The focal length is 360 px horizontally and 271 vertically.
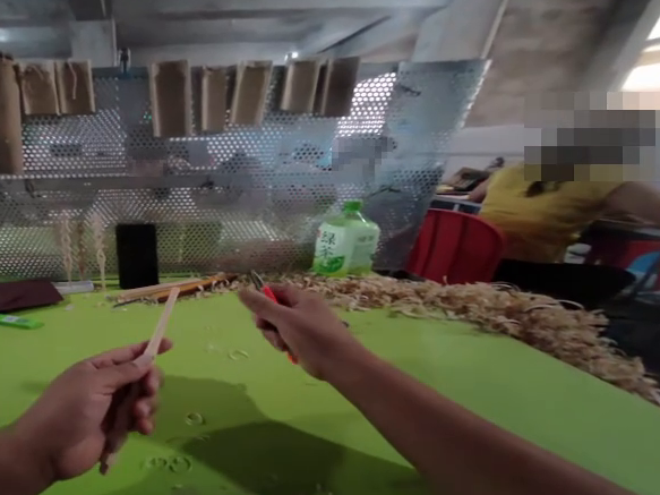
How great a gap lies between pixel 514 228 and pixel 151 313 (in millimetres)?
1705

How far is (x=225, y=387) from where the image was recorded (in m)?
0.398

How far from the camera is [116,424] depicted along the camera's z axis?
0.735ft

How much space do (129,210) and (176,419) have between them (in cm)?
131.6

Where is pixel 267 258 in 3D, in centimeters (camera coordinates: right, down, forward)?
(-13.2, 3.3, 92.6)

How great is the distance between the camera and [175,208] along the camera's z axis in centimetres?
147.0

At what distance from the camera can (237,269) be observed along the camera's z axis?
2.675ft

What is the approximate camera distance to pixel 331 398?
1.397 feet

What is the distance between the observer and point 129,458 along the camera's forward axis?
0.260 metres

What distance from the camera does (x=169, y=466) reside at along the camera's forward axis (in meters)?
0.270

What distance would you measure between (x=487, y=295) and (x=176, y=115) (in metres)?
0.635

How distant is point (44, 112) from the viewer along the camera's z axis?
0.475 m

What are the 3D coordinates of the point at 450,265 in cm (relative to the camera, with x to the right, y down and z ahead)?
(47.0, 11.3, 205.4)

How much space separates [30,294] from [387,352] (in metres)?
0.573

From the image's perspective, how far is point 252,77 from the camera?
0.641m

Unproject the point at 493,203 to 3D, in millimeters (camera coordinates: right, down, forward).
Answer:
(587, -227, 2023)
